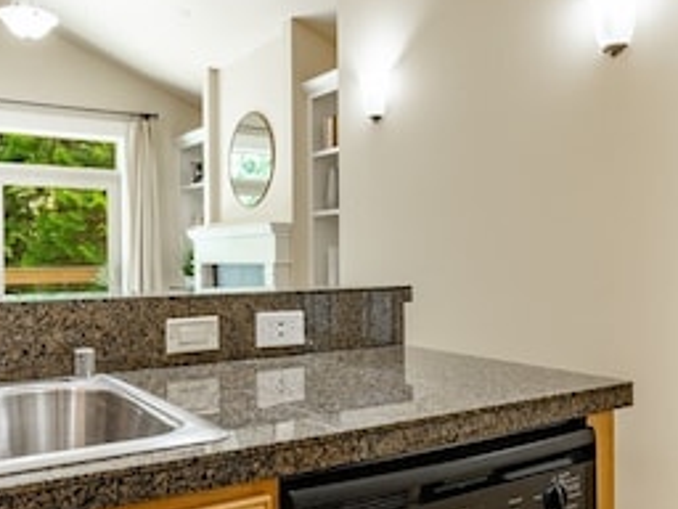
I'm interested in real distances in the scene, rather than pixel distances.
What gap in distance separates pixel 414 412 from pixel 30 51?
533cm

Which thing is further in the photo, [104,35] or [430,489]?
[104,35]

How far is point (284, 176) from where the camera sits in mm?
4541

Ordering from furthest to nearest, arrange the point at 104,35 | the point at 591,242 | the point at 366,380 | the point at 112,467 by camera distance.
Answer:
the point at 104,35, the point at 591,242, the point at 366,380, the point at 112,467

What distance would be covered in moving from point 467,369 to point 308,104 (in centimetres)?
334

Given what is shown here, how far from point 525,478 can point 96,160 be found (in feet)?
17.6

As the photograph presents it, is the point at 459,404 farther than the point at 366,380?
No

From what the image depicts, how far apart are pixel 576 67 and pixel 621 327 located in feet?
3.17

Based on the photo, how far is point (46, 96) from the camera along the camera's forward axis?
17.7ft

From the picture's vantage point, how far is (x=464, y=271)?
3.11 m

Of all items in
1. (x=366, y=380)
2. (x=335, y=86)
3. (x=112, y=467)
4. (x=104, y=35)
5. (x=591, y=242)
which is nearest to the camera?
(x=112, y=467)

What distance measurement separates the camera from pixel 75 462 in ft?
2.51

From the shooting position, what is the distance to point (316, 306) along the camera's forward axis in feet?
5.48

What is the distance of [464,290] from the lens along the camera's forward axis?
10.2 feet

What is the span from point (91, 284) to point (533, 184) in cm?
393

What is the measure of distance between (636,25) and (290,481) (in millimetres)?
2158

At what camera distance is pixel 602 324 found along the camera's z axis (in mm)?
2561

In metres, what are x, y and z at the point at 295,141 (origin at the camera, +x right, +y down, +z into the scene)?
(-0.30, -0.72, 4.48)

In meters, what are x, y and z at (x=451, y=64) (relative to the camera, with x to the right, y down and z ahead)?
(0.49, -0.84, 3.17)

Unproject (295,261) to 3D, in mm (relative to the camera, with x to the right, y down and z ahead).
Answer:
(-292, 49, 4428)

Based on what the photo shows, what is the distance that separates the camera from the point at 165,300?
1.45 meters

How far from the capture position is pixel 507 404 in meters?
1.10

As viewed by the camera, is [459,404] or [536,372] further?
[536,372]
